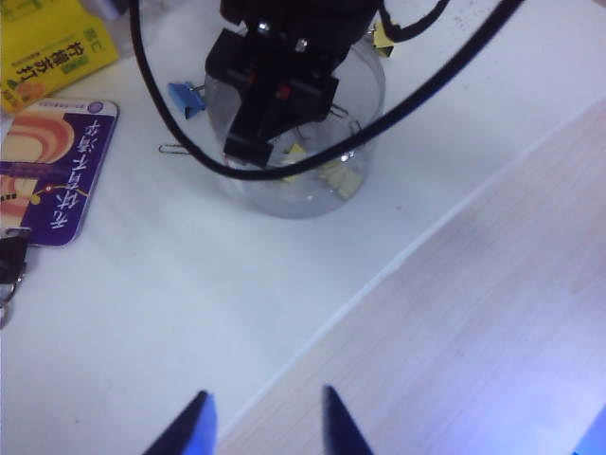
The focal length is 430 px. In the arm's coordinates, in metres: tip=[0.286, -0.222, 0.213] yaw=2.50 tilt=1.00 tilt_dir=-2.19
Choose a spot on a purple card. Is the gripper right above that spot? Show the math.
Purple card: at (57, 171)
Going straight down, the gripper lands at: (305, 440)
Gap right in the picture ≈ -0.161 m
Gap up in the picture ≈ 0.151 m
Picture right, in the arm's axes = (cos(yaw), sin(yaw)) = (cos(2.50), sin(2.50)) = (-0.801, 0.598)
Picture up, in the arm's axes = (-sin(yaw), cos(yaw)) = (-0.598, -0.801)
Move = gap right · picture right + gap up · picture up = -0.161 · (-0.801, 0.598) + 0.151 · (-0.598, -0.801) = (0.039, -0.217) m
New position = tip + move = (0.286, -0.222) + (0.039, -0.217) = (0.325, -0.439) m
Length of the move = √(0.039² + (-0.217)²) = 0.220 m
Lined up (within 0.02 m)? 0.220 ≥ 0.02, so no
